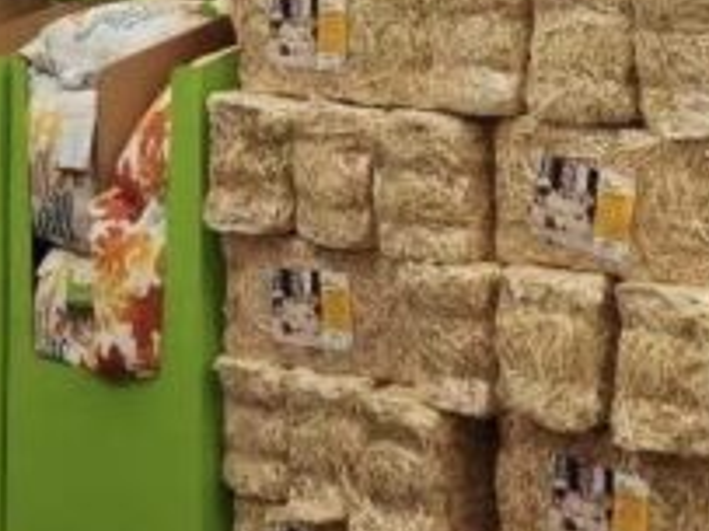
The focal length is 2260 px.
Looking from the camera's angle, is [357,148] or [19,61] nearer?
[357,148]

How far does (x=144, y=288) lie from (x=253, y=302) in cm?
23

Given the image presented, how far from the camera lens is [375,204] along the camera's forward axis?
3705mm

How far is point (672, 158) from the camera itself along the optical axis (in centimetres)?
323

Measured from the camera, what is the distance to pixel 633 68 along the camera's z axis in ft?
10.9

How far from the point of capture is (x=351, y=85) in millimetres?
3766

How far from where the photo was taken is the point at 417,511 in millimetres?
3659

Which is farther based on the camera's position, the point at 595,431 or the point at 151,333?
the point at 151,333

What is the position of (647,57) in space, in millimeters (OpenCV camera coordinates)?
(425, -300, 3255)

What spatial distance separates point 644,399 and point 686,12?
558 mm

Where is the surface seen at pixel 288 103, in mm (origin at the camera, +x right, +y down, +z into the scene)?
(-113, -276, 3849)

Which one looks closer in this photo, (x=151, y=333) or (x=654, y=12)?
(x=654, y=12)

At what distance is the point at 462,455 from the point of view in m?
3.64

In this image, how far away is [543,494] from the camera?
3509 mm

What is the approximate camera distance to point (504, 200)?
3512 mm

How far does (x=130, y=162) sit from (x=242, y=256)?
301mm

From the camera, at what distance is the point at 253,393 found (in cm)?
395

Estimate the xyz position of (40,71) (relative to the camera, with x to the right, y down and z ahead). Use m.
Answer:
(-0.61, -0.38, 4.38)

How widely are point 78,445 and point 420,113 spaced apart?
1098mm

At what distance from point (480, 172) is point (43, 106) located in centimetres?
111

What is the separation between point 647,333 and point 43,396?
1.53m
